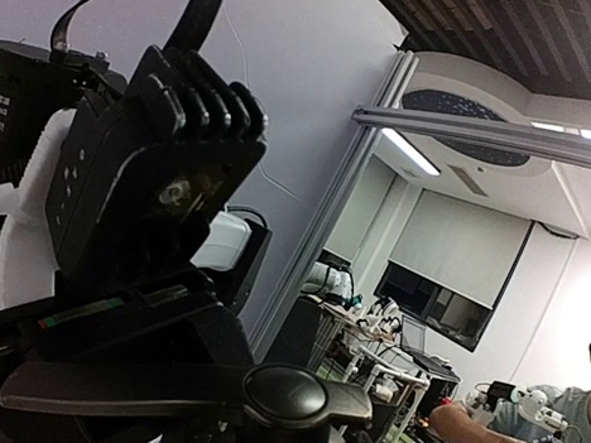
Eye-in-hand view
Question: Tell me the depth offset from the spot at x=560, y=172 to the spot at x=476, y=181. (in centimetres) Number only.
Answer: 129

Question: Tell me the depth offset from the faucet at x=289, y=405 to the spot at x=274, y=95. (in centimetres) Number only.
Answer: 61

Question: Tell me the depth offset from the spot at x=166, y=293 to the spot at x=376, y=316. (in centimetres) Number only.
Answer: 276

Question: Estimate the true distance between the spot at x=166, y=293 and the faucet at x=289, y=405. (in centimetres) Number only.
Answer: 8

Question: distance camera the spot at x=461, y=192
(in centimetres) Number only.
Answer: 525

